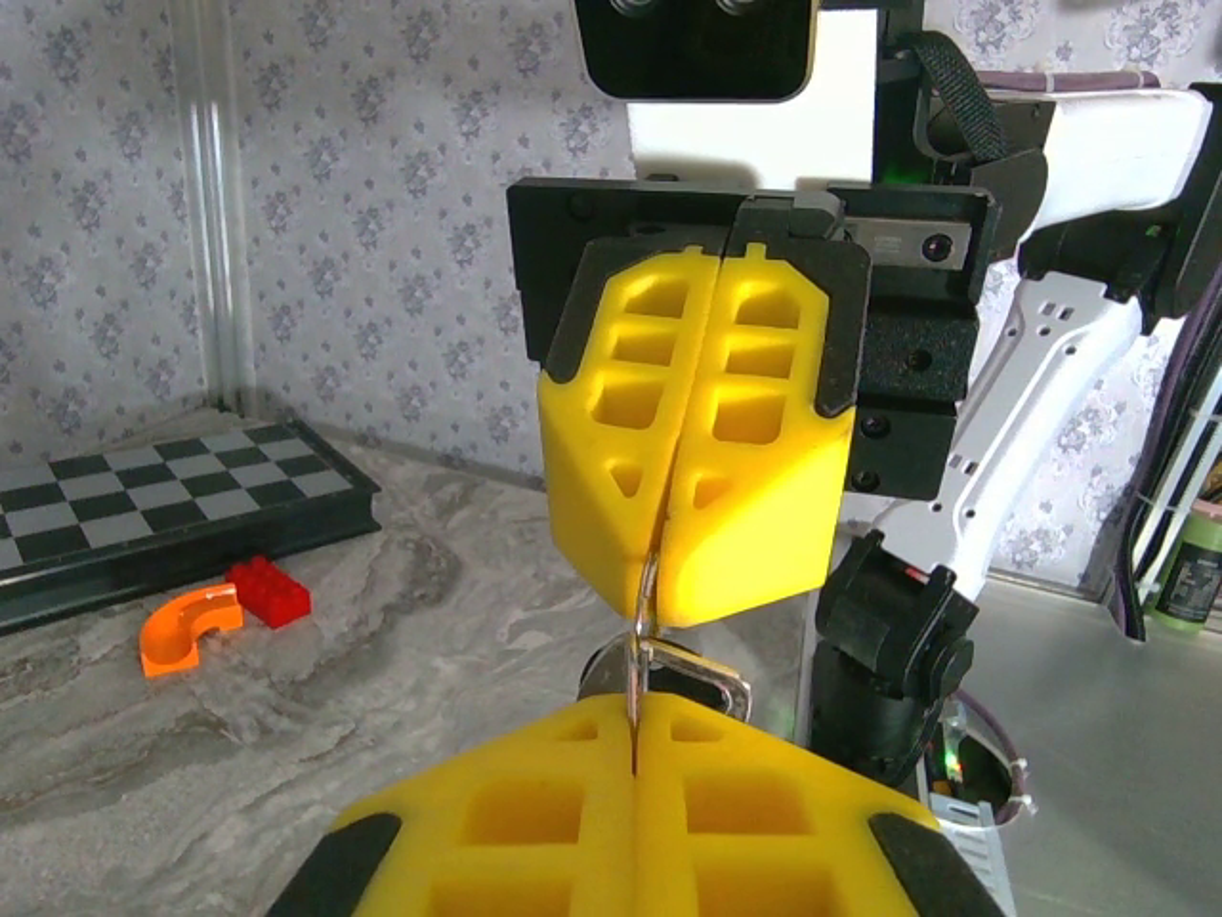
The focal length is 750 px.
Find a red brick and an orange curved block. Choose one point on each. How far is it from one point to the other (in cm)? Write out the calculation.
Red brick: pixel (268, 589), depth ≈ 54.9 cm
Orange curved block: pixel (188, 631), depth ≈ 50.8 cm
Difference in the image plane ≈ 4.2 cm
Depth difference = 54.9 − 50.8 = 4.1 cm
Total distance = √(difference in the image plane² + depth difference²) = √(4.2² + 4.1²) = 5.9 cm
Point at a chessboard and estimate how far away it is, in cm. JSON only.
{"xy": [172, 507], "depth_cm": 59.4}
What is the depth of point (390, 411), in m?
0.903
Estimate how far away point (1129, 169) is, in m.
0.355
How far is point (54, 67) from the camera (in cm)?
66.4
